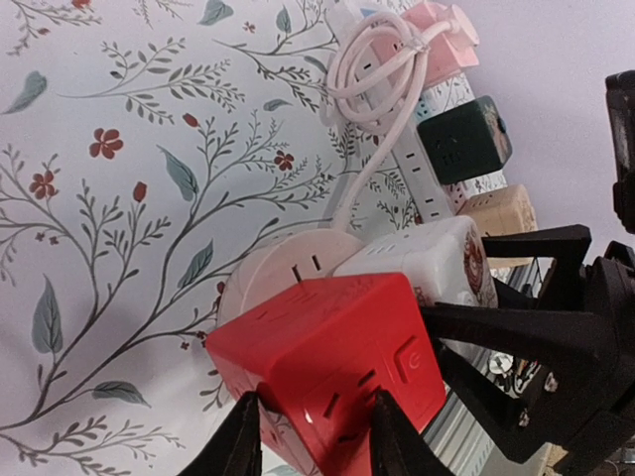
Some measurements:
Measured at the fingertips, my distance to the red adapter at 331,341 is 24 mm.
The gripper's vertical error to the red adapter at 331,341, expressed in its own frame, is 22 mm up.
